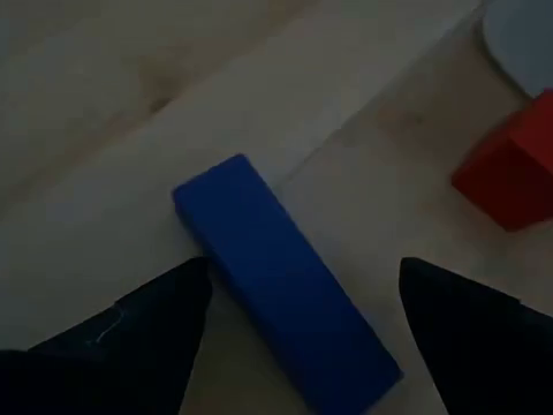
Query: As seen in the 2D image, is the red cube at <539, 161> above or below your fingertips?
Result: In the 2D image, the red cube at <539, 161> is above the fingertips.
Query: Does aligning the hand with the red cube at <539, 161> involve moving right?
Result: Yes
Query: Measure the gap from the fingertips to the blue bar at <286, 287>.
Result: Looks like 15 mm.
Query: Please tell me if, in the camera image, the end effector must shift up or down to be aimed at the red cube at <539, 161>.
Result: It's up.
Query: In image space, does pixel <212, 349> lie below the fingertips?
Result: Yes.
